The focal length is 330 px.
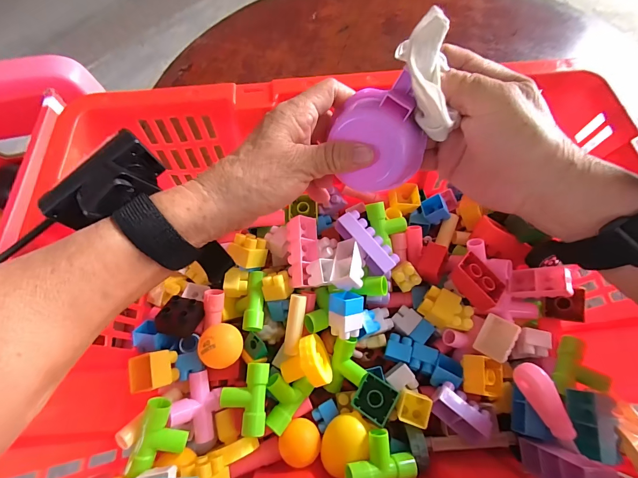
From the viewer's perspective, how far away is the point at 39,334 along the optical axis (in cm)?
15.8

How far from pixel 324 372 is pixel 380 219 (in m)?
0.16

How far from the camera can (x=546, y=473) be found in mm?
236

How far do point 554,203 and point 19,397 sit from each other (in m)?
0.30

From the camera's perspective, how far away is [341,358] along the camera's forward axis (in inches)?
12.02

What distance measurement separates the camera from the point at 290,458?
0.907ft

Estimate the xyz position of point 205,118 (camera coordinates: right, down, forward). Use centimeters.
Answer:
(-10.3, -10.9, 29.5)

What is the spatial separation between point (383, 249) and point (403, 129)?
0.13m

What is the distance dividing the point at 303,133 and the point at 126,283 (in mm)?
141

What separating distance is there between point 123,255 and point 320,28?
21.67 inches

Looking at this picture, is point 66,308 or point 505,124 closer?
point 66,308

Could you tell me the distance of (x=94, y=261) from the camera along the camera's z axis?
0.17 metres

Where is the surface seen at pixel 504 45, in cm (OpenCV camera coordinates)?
(29.7, -31.0, 52.1)

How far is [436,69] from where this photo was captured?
0.20 m

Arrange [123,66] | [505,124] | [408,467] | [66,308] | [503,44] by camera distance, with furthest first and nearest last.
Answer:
[123,66], [503,44], [408,467], [505,124], [66,308]

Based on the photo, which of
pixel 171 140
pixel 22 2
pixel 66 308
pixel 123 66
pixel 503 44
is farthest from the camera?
pixel 22 2

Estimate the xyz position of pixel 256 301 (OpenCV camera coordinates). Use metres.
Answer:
(-0.061, 0.061, 0.316)

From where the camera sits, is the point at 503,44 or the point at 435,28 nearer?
the point at 435,28

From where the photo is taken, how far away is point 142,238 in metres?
0.18

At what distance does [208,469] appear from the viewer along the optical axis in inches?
9.68

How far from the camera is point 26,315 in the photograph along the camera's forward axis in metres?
0.16

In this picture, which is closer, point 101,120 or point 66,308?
point 66,308

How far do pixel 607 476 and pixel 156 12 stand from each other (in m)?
1.85
